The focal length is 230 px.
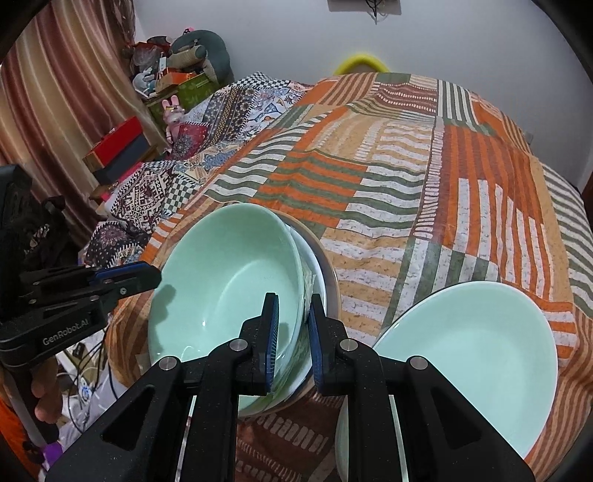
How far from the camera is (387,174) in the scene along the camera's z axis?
0.818 ft

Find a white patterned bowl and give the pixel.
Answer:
(318, 282)

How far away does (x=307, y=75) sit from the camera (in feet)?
3.925

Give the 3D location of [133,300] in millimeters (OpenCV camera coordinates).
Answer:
(-186, 65, 223)

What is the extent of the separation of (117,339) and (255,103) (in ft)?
2.749

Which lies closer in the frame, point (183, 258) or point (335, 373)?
point (335, 373)

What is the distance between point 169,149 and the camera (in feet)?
2.814

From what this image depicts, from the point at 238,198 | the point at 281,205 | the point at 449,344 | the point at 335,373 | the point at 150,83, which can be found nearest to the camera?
the point at 335,373

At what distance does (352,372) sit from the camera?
6.6 centimetres

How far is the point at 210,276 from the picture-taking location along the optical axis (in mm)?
178

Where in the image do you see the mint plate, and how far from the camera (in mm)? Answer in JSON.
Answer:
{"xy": [471, 356], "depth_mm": 114}

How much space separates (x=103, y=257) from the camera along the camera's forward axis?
440 millimetres

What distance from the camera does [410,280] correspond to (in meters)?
0.160

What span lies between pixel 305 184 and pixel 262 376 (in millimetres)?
235

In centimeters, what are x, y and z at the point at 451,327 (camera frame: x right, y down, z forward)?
(11.5, 5.8, 12.6)

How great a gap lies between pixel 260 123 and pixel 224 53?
1.081 meters

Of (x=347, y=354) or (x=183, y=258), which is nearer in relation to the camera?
(x=347, y=354)

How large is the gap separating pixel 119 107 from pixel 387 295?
182.2 cm

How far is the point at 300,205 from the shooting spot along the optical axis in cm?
24.9
